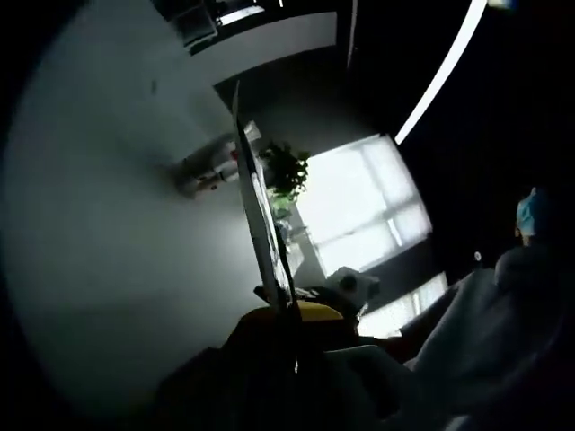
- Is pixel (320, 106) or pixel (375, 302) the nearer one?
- Pixel (375, 302)
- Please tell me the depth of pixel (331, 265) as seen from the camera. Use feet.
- 8.2 ft
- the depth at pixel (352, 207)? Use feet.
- 8.4 ft
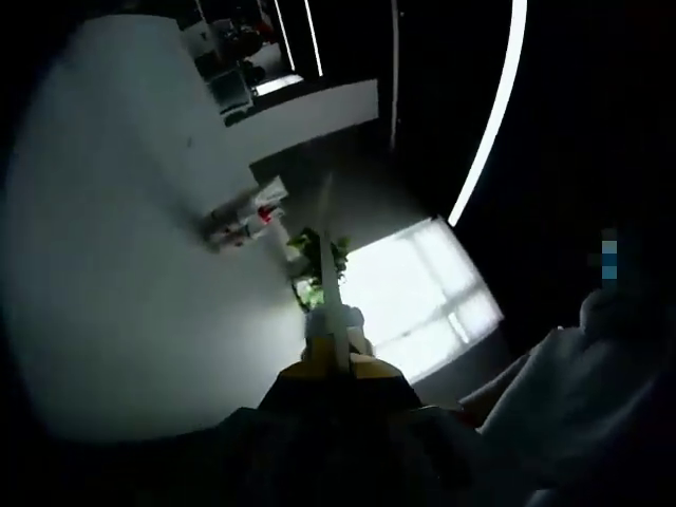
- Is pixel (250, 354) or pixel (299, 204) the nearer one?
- Pixel (250, 354)
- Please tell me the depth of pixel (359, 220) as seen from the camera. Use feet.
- 10.0 ft
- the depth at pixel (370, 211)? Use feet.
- 10.1 ft
